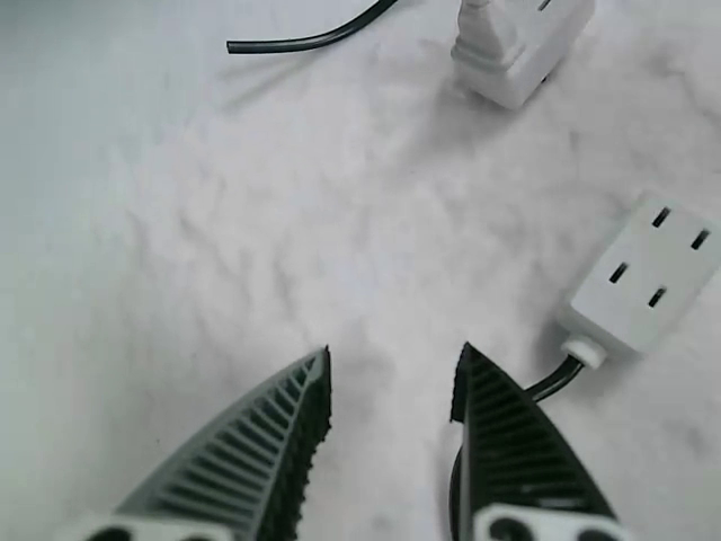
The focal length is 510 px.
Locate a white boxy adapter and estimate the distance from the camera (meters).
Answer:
[518,46], 0.168 meters

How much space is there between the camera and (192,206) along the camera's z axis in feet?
0.695

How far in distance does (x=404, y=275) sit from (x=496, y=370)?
71 mm

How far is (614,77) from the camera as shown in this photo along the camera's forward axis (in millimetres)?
186

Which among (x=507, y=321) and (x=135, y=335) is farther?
(x=135, y=335)

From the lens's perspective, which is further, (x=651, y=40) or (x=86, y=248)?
(x=86, y=248)

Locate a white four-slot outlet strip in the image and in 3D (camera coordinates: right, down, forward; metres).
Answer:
(648, 276), at (0.081, 0.001, 0.144)

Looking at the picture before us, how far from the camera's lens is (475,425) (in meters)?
0.097

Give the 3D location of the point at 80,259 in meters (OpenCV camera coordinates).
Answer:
(-0.120, -0.005, 0.217)

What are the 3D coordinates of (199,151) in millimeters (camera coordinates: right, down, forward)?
(-70, -52, 220)

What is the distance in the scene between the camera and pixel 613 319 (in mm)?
143

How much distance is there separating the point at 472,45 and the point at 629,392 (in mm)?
122

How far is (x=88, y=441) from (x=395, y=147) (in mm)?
160

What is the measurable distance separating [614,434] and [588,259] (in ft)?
0.180

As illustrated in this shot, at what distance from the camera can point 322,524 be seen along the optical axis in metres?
0.162

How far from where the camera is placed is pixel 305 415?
0.343 feet

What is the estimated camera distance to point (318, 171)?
203mm

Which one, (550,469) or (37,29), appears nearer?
(550,469)

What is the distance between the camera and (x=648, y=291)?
5.62 inches
